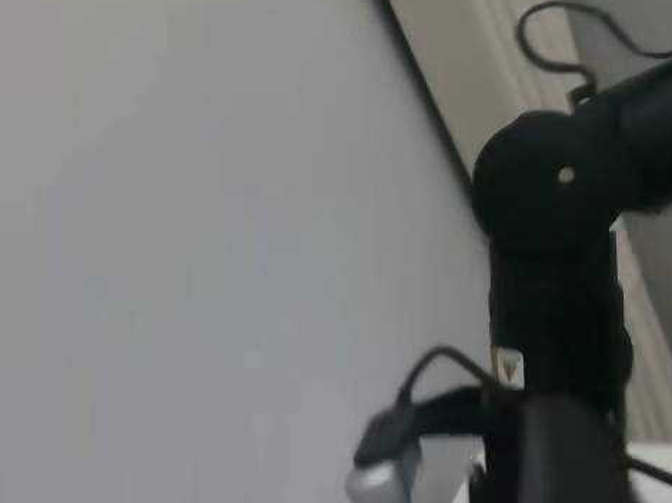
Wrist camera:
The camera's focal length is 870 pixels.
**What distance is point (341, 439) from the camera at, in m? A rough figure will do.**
0.86

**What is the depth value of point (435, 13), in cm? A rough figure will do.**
94

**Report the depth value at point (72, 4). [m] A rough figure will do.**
0.63

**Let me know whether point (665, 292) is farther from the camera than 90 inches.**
No

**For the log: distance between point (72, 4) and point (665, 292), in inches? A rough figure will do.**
39

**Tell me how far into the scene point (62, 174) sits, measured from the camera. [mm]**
613

